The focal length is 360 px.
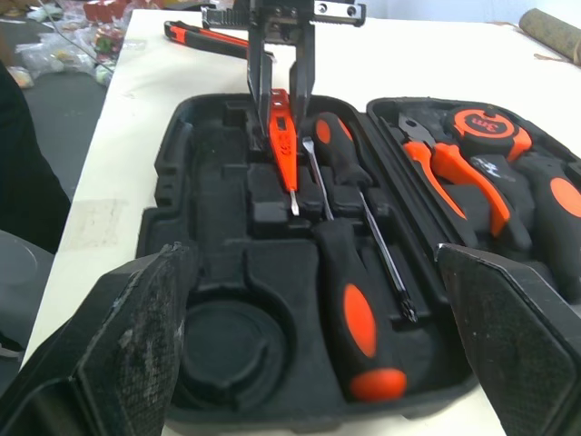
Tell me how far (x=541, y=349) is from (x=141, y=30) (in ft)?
1.88

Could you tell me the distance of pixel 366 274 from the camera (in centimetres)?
17.1

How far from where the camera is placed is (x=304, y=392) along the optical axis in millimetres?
132

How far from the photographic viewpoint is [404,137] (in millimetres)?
279

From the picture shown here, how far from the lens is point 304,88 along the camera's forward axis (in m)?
0.25

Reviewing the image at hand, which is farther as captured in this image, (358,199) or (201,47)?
(201,47)

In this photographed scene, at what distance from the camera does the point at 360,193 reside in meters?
0.23

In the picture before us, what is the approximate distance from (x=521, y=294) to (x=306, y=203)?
148 millimetres

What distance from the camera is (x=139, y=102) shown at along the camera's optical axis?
33.7 centimetres

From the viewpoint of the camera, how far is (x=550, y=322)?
0.06 m

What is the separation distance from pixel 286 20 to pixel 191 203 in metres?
0.14

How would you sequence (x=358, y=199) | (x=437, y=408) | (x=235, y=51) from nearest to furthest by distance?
(x=437, y=408), (x=358, y=199), (x=235, y=51)

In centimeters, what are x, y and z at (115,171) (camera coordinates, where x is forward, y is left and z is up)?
(25.5, 12.5, 3.4)

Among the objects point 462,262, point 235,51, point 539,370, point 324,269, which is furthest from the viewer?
point 235,51

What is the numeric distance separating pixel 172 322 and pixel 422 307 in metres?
0.13

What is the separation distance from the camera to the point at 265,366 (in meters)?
0.14

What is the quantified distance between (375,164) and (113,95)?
261 mm

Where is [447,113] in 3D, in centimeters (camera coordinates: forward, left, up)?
(31.0, -13.7, 9.2)

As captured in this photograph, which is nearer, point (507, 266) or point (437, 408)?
point (507, 266)

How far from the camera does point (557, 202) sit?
8.41 inches

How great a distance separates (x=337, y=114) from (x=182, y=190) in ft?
0.50

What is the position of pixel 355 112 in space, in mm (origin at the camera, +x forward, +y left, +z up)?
(285, -52, 85)

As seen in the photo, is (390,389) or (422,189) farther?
(422,189)
